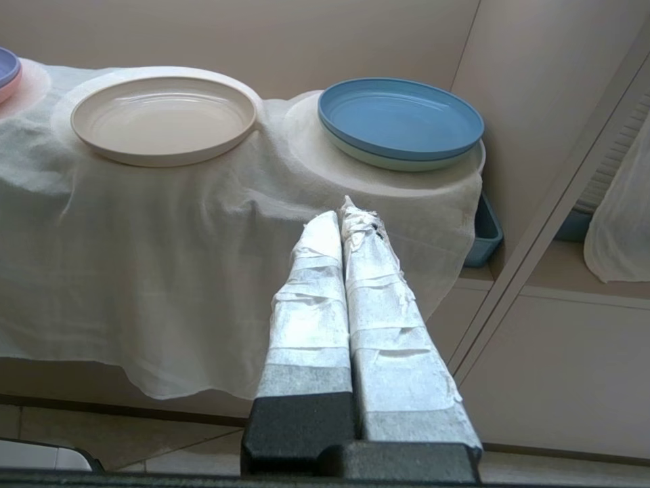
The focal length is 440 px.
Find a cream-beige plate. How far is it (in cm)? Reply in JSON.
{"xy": [159, 123], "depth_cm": 49.4}
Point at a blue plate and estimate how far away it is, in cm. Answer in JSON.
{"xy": [397, 117], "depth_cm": 54.6}
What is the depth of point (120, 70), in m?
0.580
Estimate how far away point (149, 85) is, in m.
0.543
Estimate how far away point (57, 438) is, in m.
0.694
